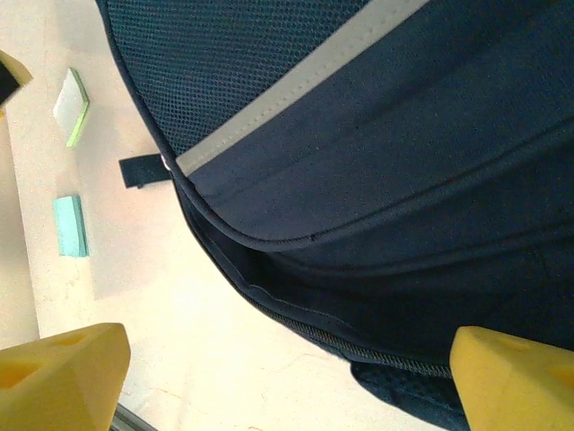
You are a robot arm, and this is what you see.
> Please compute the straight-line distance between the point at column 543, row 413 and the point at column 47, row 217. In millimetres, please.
About 593 mm.
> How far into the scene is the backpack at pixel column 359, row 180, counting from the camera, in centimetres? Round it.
About 11 cm.
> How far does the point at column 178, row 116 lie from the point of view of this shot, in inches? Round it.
About 6 in.
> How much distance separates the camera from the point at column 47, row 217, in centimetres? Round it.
About 51 cm.
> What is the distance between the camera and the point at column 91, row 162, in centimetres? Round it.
About 40 cm.
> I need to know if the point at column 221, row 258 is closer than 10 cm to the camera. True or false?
False.
